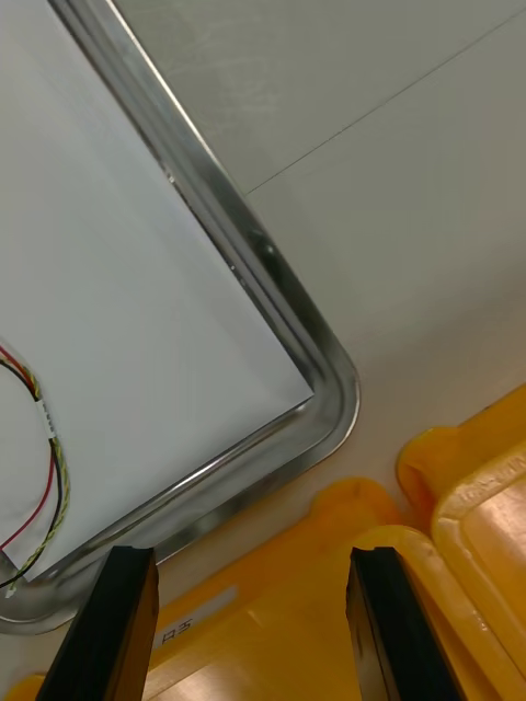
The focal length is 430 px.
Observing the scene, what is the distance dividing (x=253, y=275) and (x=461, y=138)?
0.14 metres

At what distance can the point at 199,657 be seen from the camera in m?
0.21

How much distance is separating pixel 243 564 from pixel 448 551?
0.400 ft

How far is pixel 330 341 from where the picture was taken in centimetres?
21.9

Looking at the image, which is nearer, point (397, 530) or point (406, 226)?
point (397, 530)

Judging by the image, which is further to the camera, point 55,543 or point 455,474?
point 55,543

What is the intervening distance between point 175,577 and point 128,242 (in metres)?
0.21

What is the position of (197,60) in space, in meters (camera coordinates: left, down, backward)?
(0.029, -0.150, -0.221)

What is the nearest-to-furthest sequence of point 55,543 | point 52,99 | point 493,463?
1. point 493,463
2. point 52,99
3. point 55,543

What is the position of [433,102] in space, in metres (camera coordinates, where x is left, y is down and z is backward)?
(-0.096, -0.133, -0.229)

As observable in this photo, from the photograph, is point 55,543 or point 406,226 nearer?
point 406,226

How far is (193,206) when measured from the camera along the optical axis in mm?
234

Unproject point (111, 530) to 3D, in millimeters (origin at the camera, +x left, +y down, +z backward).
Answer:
(87, 111, -263)

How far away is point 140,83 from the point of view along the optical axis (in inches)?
8.70

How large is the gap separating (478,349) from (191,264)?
0.574 ft

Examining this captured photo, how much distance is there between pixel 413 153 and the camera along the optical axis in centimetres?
23.4

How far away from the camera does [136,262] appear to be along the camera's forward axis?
0.778ft

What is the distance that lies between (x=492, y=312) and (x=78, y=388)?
245mm

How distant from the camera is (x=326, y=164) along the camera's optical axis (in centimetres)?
23.3

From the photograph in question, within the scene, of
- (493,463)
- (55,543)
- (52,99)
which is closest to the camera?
(493,463)

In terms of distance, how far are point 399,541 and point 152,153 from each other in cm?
23.1

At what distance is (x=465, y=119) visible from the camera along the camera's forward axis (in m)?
0.23

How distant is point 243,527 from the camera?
27.1 cm
